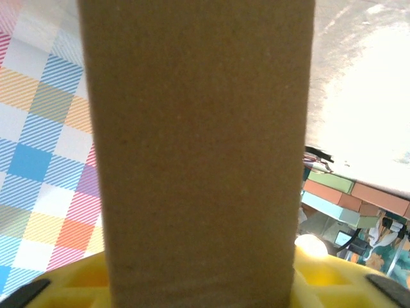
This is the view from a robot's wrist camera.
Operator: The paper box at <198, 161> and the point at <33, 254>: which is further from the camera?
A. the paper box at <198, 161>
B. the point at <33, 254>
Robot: B. the point at <33, 254>
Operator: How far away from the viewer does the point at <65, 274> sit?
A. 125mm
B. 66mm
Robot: B. 66mm
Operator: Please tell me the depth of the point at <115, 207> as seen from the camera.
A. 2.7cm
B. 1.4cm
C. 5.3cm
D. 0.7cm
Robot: C. 5.3cm
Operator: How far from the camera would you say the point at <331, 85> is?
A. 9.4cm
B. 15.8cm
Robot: B. 15.8cm
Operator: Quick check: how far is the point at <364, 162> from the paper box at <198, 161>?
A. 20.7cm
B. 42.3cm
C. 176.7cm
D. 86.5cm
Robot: B. 42.3cm
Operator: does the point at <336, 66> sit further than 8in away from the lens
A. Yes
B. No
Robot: B. No
